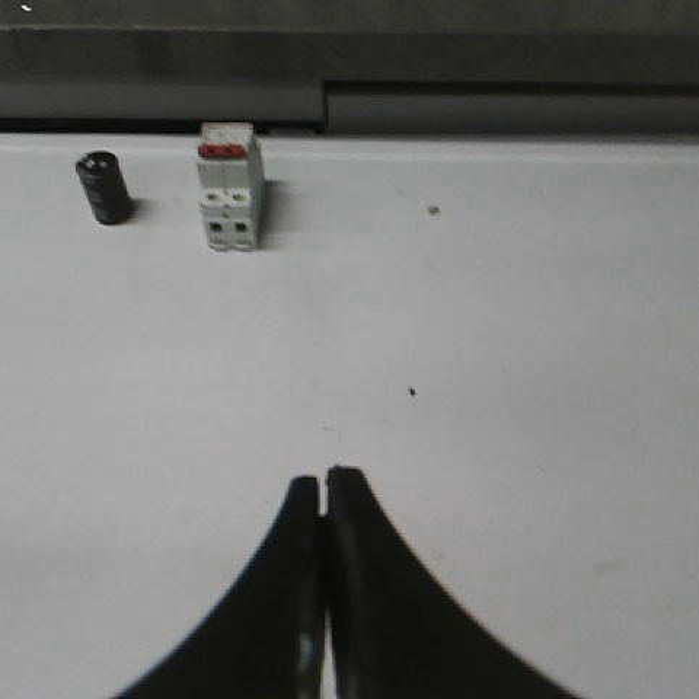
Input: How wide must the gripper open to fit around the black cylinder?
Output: 2.8 centimeters, roughly.
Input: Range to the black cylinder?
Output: Around 50.7 centimeters.
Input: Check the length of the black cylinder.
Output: Looks like 5.2 centimeters.
